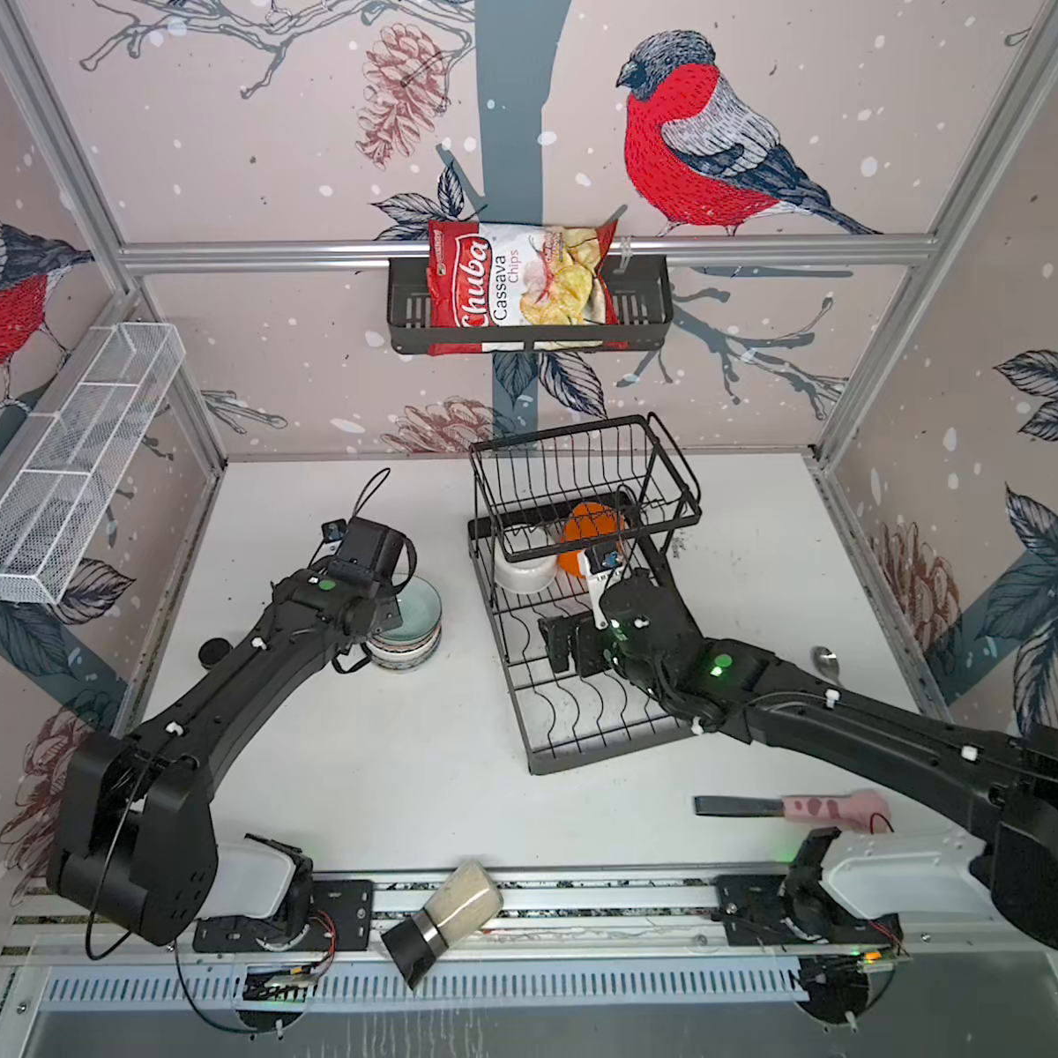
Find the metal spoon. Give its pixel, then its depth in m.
(826, 660), 0.941 m
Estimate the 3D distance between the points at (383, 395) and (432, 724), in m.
0.595
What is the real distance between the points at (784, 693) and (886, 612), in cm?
65.8
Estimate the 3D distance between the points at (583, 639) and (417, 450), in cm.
66.0
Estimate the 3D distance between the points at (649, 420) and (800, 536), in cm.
39.6
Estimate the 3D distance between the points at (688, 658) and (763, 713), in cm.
9.1
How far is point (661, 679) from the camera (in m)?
0.598
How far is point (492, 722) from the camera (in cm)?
90.0
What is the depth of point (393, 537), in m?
0.694
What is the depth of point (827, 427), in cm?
122.3
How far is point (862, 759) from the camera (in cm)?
49.4
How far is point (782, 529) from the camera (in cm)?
112.0
